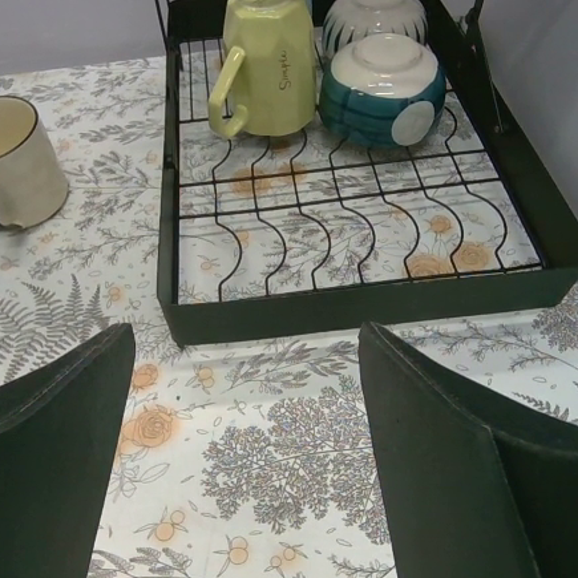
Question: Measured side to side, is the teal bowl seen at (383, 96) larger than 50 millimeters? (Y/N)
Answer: Y

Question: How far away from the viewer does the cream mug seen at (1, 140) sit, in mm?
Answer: 464 millimeters

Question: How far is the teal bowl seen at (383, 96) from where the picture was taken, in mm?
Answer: 435 millimeters

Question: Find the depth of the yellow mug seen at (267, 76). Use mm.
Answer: 441 millimeters

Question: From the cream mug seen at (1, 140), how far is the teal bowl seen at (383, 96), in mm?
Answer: 336 millimeters

